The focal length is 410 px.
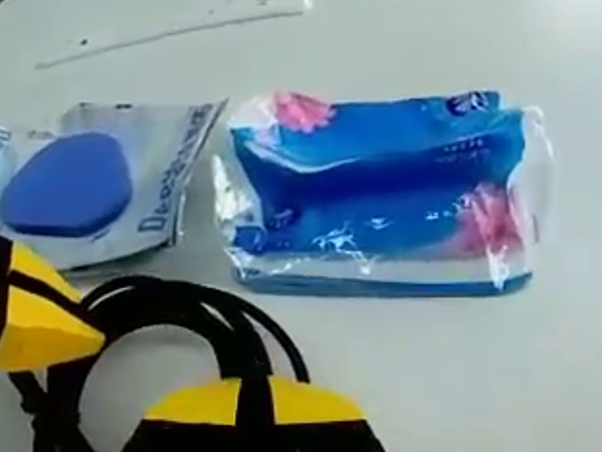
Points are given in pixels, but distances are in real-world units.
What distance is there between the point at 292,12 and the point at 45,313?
277 mm

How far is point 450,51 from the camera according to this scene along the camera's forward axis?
0.234 meters

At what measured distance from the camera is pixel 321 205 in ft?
0.581

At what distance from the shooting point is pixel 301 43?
0.867ft

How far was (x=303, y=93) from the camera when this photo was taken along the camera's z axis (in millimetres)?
235

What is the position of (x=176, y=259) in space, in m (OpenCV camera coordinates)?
(-0.059, 0.017, 0.188)

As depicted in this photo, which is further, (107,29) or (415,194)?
(107,29)

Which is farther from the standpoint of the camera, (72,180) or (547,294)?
(72,180)

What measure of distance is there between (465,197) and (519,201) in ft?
0.083

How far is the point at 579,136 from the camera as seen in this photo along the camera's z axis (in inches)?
7.17

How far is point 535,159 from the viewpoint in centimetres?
14.4

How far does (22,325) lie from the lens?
0.106 m

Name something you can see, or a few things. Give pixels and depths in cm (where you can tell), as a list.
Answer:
- black cable [186,302]
- flat Deeyeo packet [163,157]: 21.1 cm
- blue plastic pack [388,194]: 16.9 cm
- long white power strip [176,26]: 31.7 cm

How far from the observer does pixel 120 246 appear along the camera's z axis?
175 millimetres

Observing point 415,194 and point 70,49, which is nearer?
point 415,194

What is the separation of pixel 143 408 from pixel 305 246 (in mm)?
98

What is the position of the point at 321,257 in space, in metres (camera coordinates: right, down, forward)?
(0.009, 0.013, 0.168)

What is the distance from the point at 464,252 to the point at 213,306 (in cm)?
10.2
